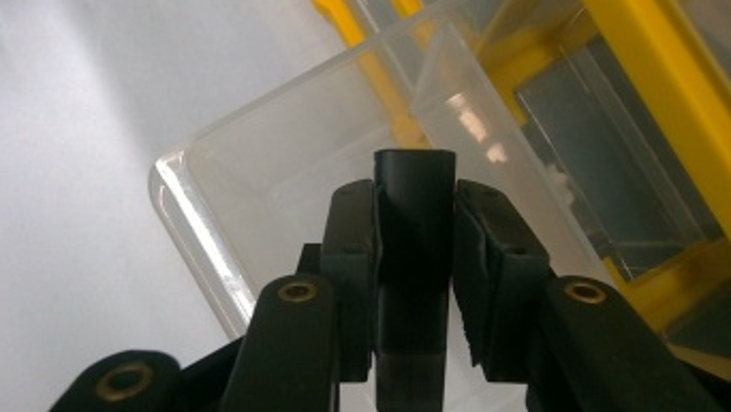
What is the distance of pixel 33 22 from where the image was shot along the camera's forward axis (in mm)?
301

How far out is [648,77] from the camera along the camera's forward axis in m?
0.10

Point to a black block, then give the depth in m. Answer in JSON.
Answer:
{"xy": [413, 274], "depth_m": 0.104}

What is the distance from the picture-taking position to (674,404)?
0.163 ft

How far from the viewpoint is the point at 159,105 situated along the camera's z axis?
0.983ft

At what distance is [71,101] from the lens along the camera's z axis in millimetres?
296

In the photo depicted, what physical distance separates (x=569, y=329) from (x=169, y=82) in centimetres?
30.0

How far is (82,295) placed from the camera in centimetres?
28.4

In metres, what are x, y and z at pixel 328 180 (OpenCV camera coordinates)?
(-0.024, -0.016, 0.298)

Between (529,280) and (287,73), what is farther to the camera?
(287,73)

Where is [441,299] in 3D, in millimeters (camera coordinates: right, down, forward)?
(17, 21, 104)

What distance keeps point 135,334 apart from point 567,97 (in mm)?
273

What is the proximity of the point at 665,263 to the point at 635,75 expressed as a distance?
129 mm

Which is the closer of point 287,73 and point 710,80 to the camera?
point 710,80

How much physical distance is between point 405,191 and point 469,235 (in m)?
0.02

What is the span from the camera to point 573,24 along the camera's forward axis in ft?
0.59

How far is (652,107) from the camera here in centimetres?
9.8

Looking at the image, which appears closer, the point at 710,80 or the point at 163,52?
the point at 710,80
